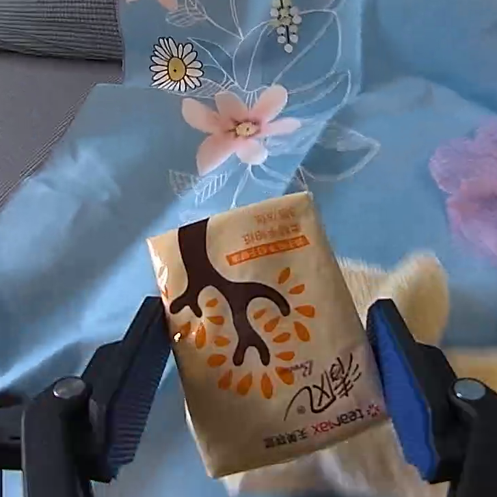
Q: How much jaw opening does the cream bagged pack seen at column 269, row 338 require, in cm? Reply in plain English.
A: For the cream bagged pack seen at column 269, row 338, the width is 4.9 cm.
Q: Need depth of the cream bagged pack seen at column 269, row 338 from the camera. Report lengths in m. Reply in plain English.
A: Relative to the camera, the cream bagged pack seen at column 269, row 338 sits at a depth of 0.103 m.
